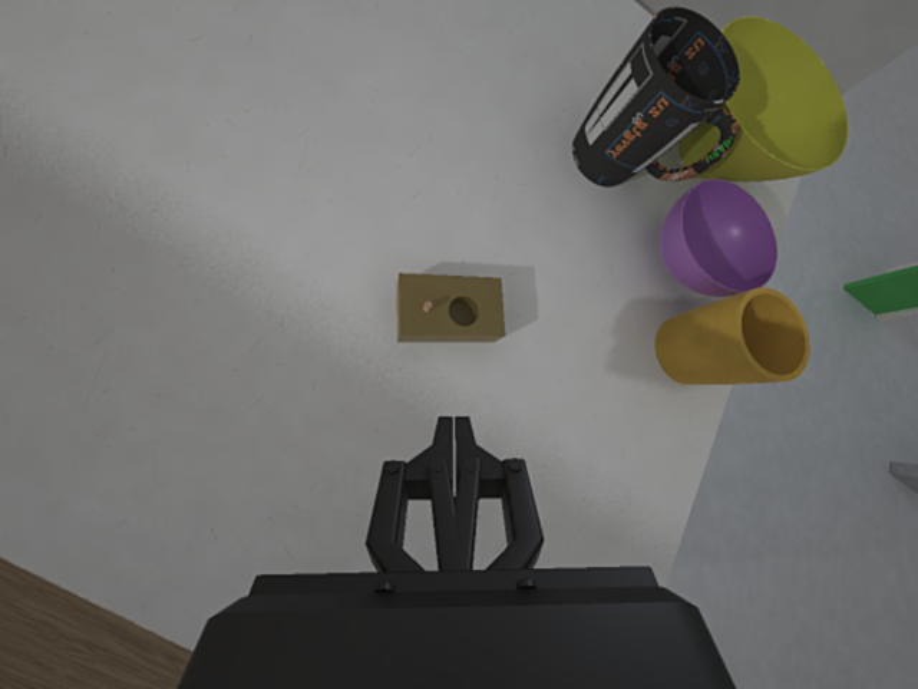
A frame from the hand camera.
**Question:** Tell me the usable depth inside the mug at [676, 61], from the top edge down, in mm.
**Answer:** 90 mm

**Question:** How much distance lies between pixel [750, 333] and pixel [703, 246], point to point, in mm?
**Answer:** 92 mm

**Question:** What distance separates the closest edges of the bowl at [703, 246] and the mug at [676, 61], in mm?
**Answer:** 7 mm

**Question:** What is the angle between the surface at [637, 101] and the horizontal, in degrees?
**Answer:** 89 degrees

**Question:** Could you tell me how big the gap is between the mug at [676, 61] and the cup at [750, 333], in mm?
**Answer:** 103 mm

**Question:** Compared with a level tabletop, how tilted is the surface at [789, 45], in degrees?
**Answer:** 76 degrees

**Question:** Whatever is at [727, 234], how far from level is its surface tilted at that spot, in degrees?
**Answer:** 55 degrees

